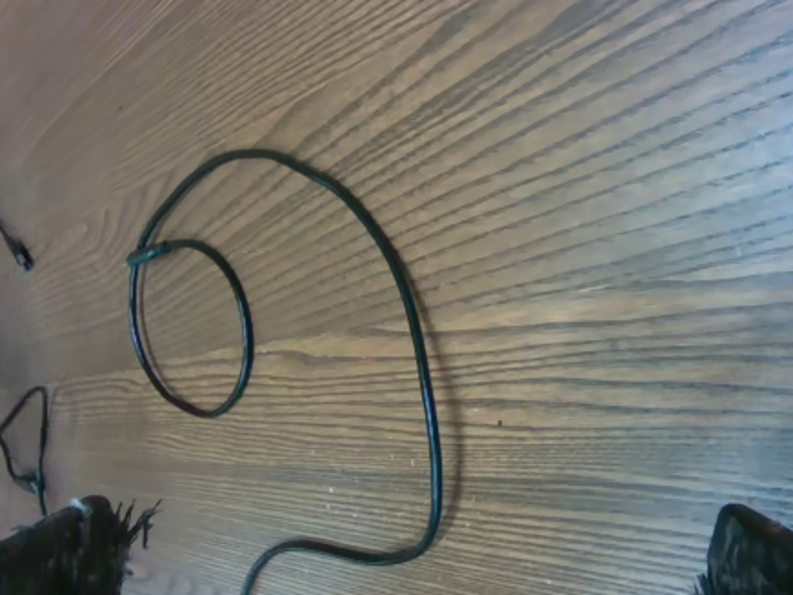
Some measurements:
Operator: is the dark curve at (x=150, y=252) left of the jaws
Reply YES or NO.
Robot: YES
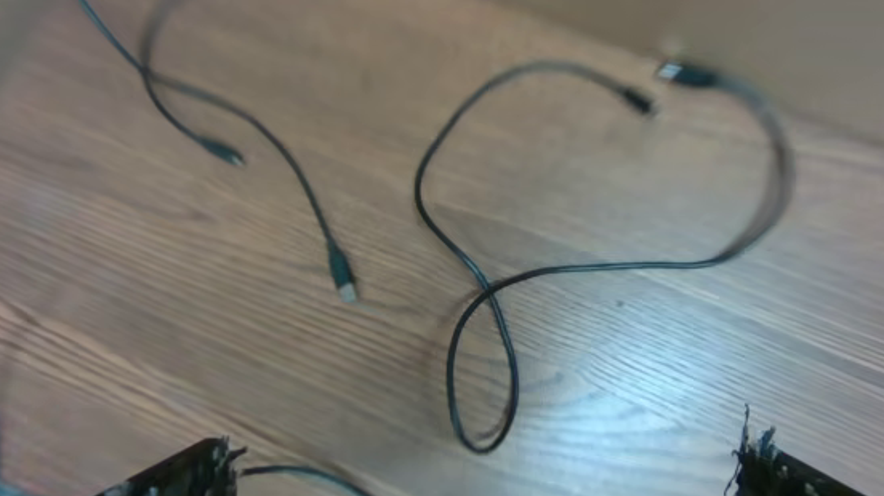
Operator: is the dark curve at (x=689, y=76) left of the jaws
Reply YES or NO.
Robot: NO
